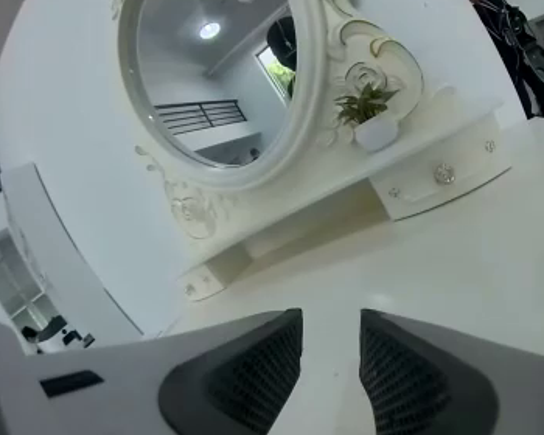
farther from viewpoint the surface at (160,19) vs the surface at (390,103): the surface at (160,19)
range the surface at (507,319) to the surface at (251,11): 594 mm
the surface at (260,210) depth: 522 mm
3D dist the surface at (160,19) to the surface at (408,34): 568 mm
range to the surface at (408,34): 253 mm
